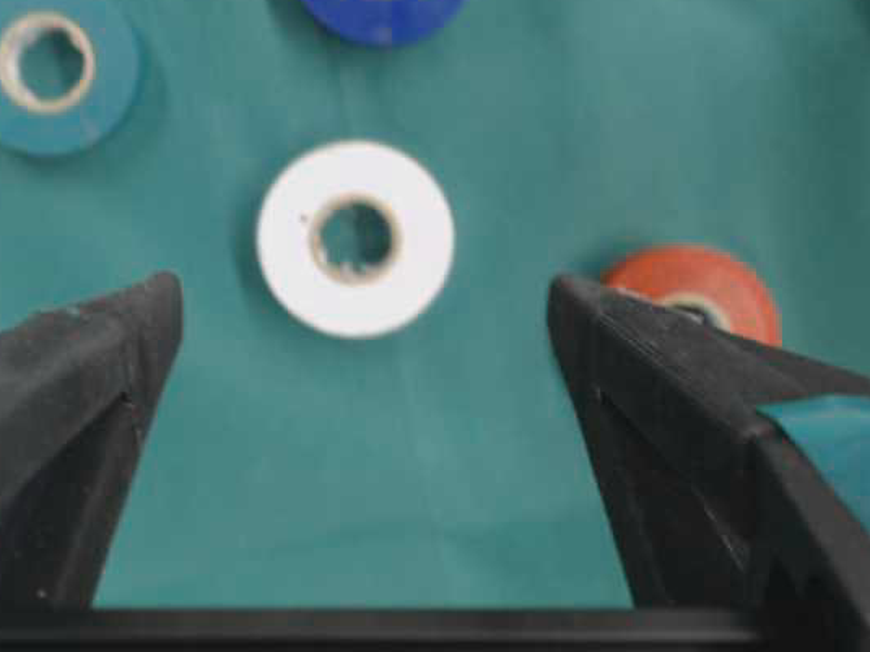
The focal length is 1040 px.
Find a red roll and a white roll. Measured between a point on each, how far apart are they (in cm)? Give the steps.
Red roll: at (691, 285), depth ≈ 41.1 cm
White roll: at (355, 241), depth ≈ 42.9 cm
Difference across the image ≈ 13.5 cm
Depth difference = 42.9 − 41.1 = 1.8 cm
Total distance = √(difference across the image² + depth difference²) = √(13.5² + 1.8²) = 13.6 cm
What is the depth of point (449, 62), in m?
0.425
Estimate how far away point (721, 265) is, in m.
0.411
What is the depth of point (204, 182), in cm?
42.7
